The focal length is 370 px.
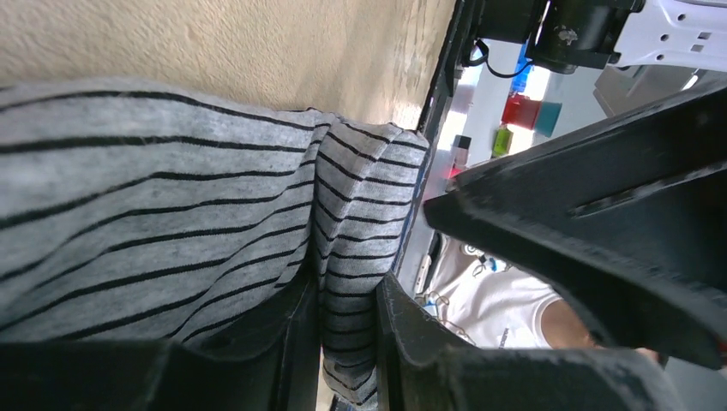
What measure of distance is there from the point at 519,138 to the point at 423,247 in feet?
7.513

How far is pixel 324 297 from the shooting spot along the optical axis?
0.101m

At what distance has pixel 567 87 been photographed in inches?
101.34

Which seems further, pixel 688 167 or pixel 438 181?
pixel 438 181

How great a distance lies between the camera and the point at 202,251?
0.258 ft

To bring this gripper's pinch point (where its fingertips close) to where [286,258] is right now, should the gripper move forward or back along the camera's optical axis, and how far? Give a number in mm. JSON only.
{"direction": "back", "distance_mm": 40}

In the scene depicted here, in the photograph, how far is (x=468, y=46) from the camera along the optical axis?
40.9cm

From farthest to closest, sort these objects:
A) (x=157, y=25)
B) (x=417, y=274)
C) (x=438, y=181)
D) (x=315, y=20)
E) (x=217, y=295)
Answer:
1. (x=417, y=274)
2. (x=438, y=181)
3. (x=315, y=20)
4. (x=217, y=295)
5. (x=157, y=25)

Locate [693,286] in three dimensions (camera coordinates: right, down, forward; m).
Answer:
(0.098, 0.024, 0.111)

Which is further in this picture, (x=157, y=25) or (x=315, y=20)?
(x=315, y=20)

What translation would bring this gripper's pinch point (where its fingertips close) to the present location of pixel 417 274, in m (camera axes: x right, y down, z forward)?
(0.100, 0.103, 0.556)

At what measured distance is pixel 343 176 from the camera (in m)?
0.106

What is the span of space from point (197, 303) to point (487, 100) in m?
2.727

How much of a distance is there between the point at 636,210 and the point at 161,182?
0.431ft

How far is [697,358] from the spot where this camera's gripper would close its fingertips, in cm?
15.1

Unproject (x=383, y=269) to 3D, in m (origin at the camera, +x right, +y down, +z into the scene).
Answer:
(0.005, 0.020, 0.118)

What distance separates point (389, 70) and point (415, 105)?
0.334 ft

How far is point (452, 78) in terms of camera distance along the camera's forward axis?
1.269 feet

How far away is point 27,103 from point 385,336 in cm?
6.7

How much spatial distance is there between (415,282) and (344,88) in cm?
60.8

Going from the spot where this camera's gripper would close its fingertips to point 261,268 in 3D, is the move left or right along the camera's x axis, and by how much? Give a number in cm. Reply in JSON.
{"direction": "left", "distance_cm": 2.2}

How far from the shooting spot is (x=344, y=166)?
0.107 m

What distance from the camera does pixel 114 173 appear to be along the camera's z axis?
54mm

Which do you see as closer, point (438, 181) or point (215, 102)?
point (215, 102)

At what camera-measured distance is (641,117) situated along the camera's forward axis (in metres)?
0.113

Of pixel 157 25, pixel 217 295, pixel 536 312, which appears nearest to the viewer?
pixel 157 25

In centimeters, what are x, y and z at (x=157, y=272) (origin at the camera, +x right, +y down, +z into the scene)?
(-4.0, 1.2, 6.9)
